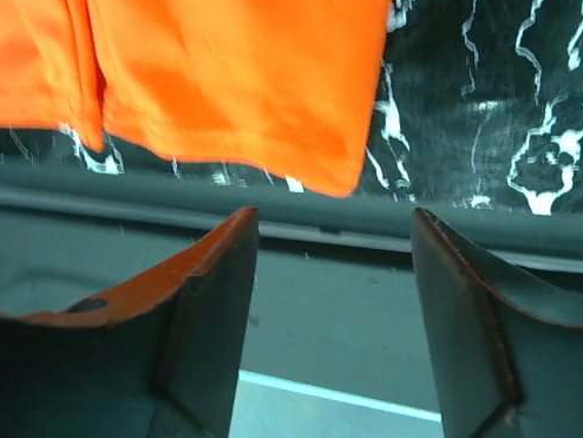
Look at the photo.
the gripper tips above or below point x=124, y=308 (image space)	above
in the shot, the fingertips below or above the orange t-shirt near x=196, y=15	below
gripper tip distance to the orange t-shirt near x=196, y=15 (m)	0.089
